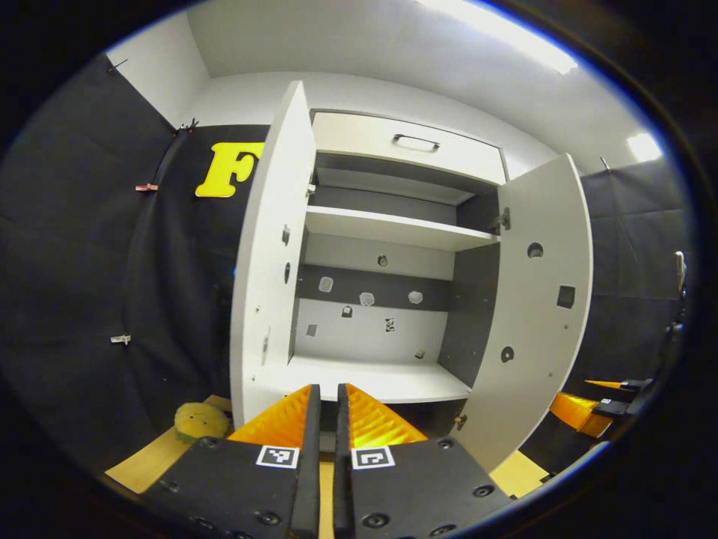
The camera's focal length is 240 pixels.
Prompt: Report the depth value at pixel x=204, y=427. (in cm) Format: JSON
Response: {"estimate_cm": 47.7}

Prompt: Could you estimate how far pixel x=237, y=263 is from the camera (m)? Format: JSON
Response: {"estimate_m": 0.226}

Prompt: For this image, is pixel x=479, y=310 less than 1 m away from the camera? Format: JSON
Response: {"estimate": true}

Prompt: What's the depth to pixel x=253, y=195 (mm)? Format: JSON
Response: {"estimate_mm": 231}

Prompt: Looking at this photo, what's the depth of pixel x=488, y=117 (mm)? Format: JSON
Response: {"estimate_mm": 1196}

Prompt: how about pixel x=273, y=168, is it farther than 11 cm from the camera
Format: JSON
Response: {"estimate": true}

